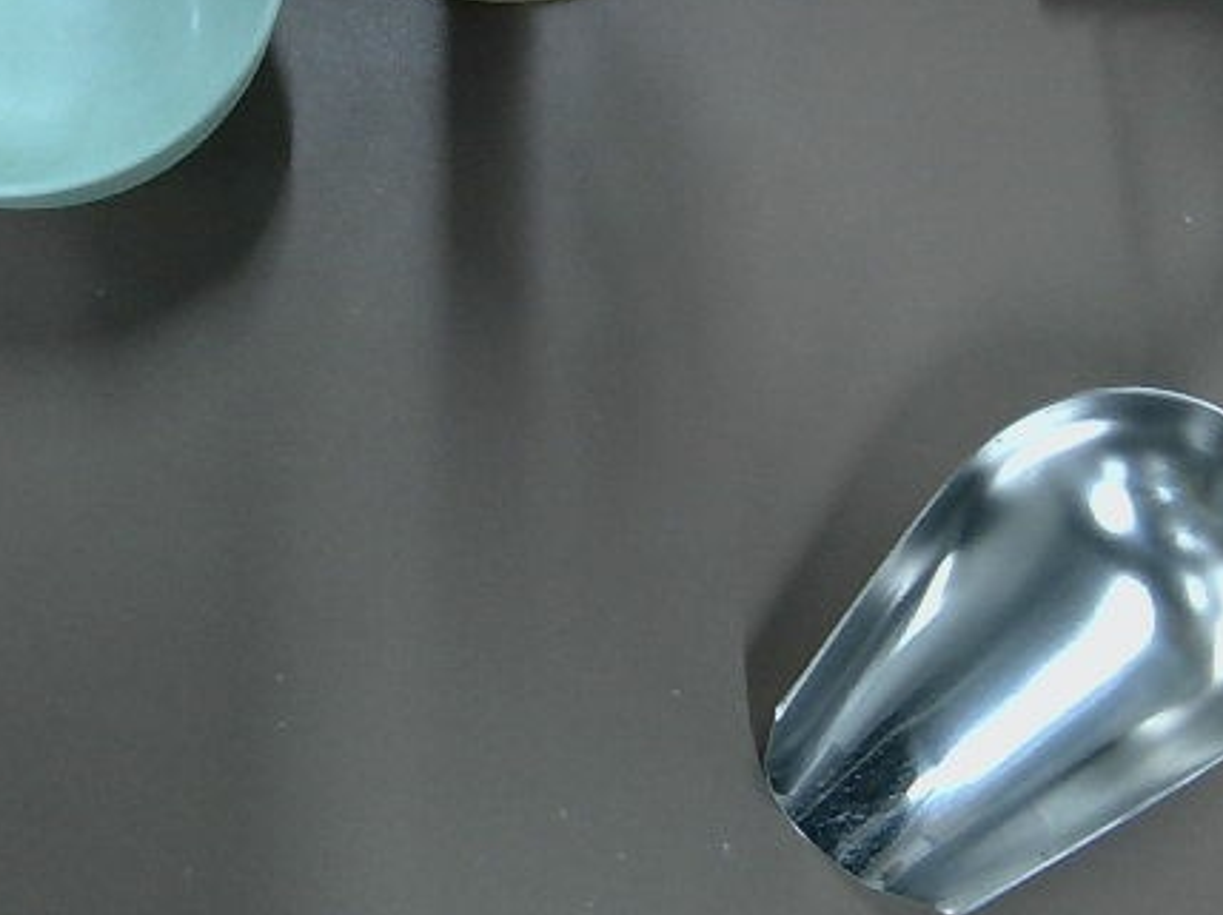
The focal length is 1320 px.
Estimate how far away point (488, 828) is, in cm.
34.6
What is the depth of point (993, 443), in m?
0.33
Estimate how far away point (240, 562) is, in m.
0.35
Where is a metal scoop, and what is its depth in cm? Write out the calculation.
Location: (1098, 611)
Opposite edges: (999, 434), (1211, 765)
Size in pixels = sqrt((1211 - 999)**2 + (765 - 434)**2) = 393 px
Actual size ~ 9.7 cm
Depth = focal length * actual size / size in pixels = 1320 * 9.7 / 393 = 32.6 cm
